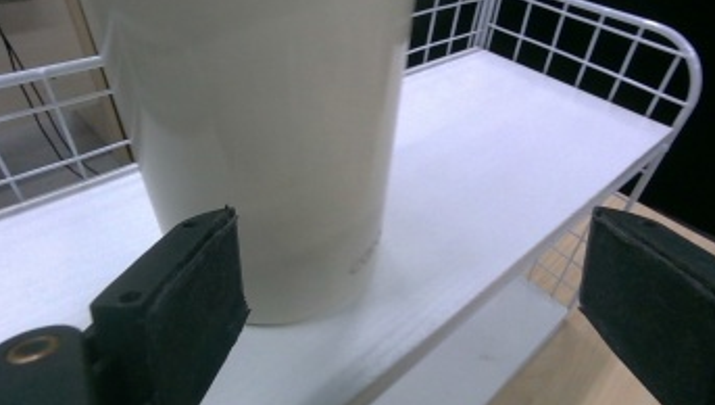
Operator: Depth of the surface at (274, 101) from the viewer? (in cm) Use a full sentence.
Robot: From where the picture was taken, the surface at (274, 101) is about 10.5 cm away.
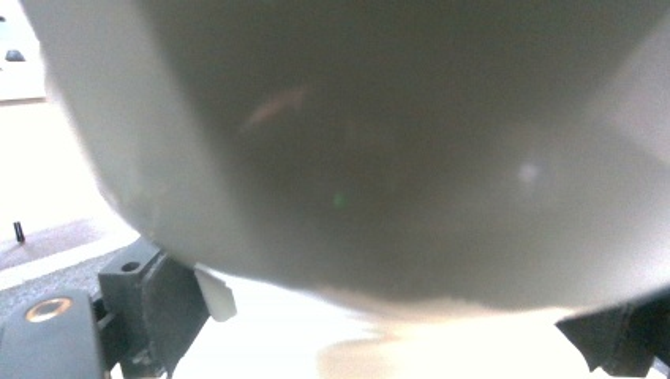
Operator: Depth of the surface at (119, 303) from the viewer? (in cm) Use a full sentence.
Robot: From where the picture was taken, the surface at (119, 303) is about 6.5 cm away.
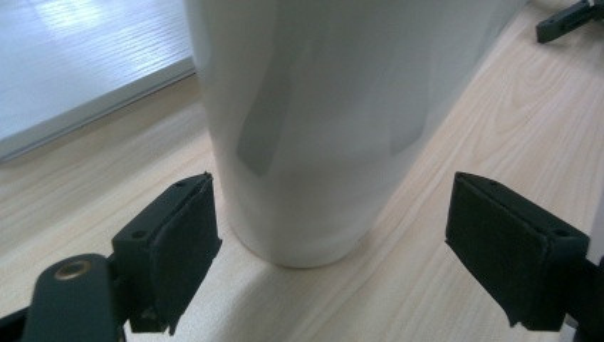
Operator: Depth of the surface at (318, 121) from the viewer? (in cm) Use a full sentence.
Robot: From where the picture was taken, the surface at (318, 121) is about 7.8 cm away.
